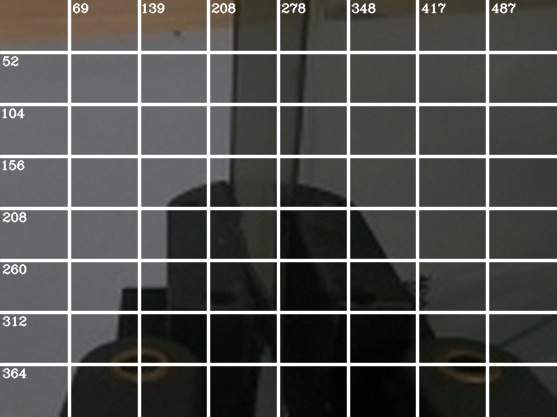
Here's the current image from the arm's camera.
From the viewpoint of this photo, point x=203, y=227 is 10.6 cm away.
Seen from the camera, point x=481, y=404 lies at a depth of 7.1 cm.
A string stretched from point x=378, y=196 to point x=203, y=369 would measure 9.8 cm.
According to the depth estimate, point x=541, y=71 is 19.1 cm from the camera.
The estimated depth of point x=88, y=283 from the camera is 18.7 cm.
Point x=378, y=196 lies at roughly 16.6 cm from the camera.
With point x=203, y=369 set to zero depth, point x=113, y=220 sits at 13.2 cm.
